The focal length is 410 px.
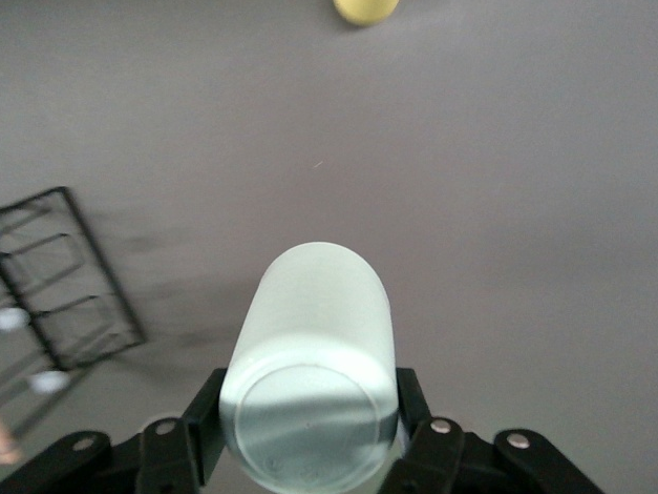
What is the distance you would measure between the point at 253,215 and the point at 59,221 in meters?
0.247

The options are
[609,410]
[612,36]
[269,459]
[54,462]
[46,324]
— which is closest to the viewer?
[54,462]

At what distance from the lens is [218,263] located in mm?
530

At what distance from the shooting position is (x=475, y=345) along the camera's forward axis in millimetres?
565

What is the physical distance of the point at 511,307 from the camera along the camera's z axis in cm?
54.9

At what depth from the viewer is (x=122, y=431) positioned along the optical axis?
598mm

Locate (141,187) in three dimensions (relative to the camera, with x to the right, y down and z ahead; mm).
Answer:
(-232, -73, 503)

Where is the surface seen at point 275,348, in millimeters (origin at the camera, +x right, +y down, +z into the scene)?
(-15, 29, 115)

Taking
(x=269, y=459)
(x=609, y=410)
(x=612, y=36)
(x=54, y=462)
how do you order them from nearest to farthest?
1. (x=54, y=462)
2. (x=269, y=459)
3. (x=612, y=36)
4. (x=609, y=410)

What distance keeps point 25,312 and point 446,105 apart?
596 mm

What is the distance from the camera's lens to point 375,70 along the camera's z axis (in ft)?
1.536

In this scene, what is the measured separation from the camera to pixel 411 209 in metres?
0.512

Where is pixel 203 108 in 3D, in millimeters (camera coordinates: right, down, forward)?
(-148, -163, 479)

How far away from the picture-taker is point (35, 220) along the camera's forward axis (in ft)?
1.682

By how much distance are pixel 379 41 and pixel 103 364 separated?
0.557 m

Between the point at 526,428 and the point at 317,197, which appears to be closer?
the point at 317,197

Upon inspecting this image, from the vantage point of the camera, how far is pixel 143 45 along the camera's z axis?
46.0 cm

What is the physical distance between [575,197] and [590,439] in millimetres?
381

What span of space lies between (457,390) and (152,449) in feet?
1.822

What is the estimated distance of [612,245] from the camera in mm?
526

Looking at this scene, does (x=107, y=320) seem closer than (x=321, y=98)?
No

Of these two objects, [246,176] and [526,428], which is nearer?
[246,176]
